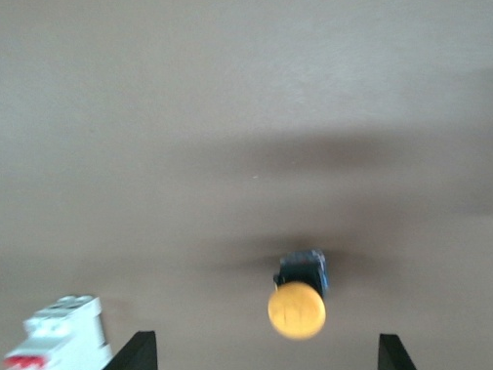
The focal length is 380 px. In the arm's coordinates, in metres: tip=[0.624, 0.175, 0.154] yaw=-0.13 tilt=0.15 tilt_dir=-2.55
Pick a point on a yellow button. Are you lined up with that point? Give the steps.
Yellow button: at (296, 308)
Going straight down, the gripper lands at: (303, 234)
Offset right in the image: about 0.002 m
Offset up in the image: about -0.029 m
Image right, in the arm's axes = (cos(yaw), sin(yaw)) = (cos(-0.13), sin(-0.13)) = (0.992, -0.130)
Image up, in the arm's axes = (-sin(yaw), cos(yaw)) = (0.130, 0.992)
Move = offset right * image right + offset up * image up = 0.002 * (0.992, -0.130) + (-0.029) * (0.130, 0.992) = (-0.002, -0.029) m
New position = tip + move = (0.624, 0.175) + (-0.002, -0.029) = (0.622, 0.146) m
Length of the move = sqrt((-0.002)^2 + (-0.029)^2) = 0.029 m
Lined up (within 0.02 m)? 0.029 >= 0.02, so no
